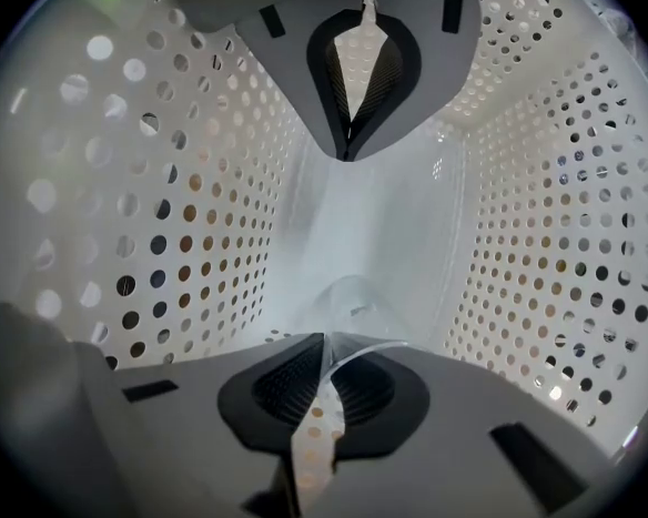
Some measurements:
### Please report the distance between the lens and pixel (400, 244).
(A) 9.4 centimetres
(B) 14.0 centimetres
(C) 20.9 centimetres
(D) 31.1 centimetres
(C)

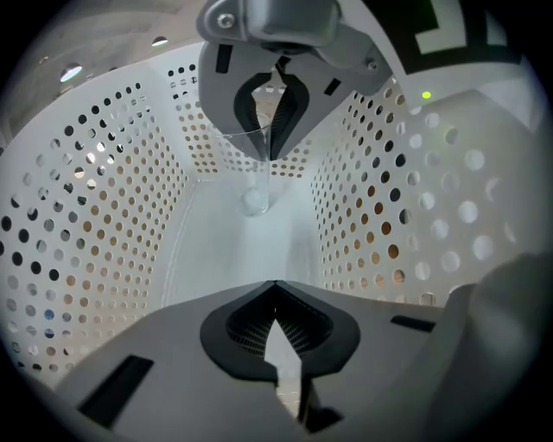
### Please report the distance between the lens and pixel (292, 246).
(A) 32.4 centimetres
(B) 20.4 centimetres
(B)

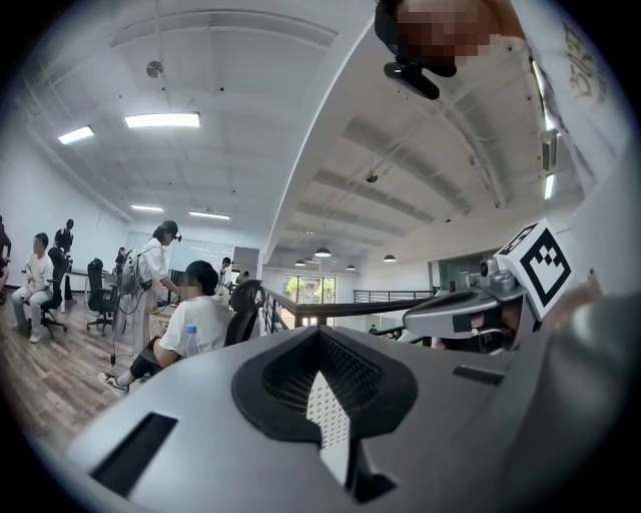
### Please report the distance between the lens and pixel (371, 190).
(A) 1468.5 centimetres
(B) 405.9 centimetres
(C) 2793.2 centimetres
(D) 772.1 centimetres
(B)

